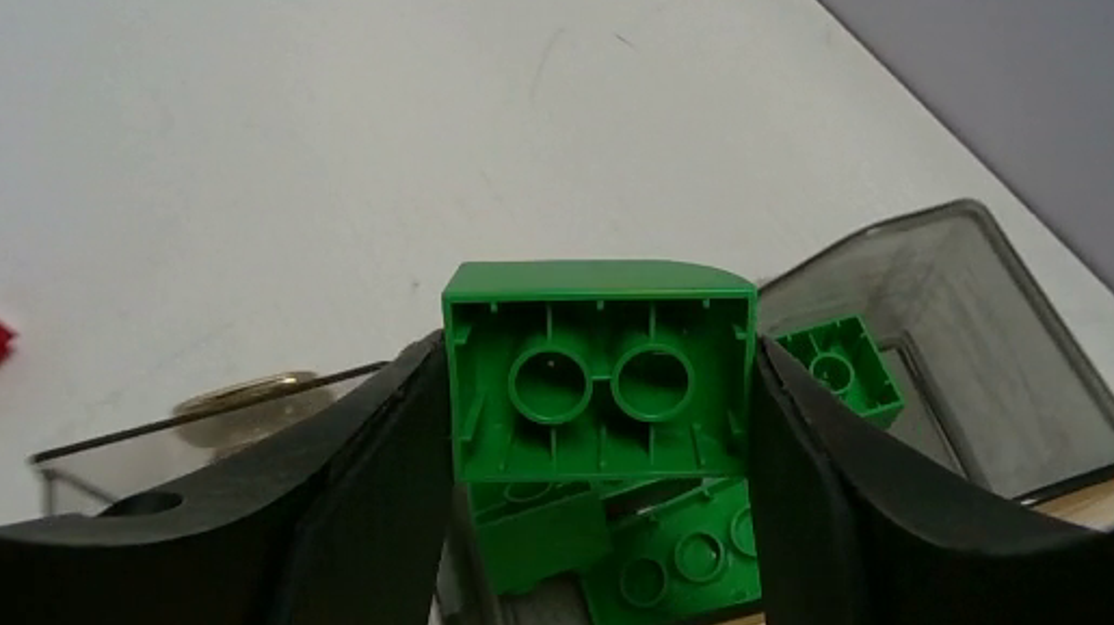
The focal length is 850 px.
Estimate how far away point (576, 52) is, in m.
0.33
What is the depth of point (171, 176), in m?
0.29
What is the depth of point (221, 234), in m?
0.28
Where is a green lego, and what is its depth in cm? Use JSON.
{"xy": [840, 351], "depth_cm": 25.2}
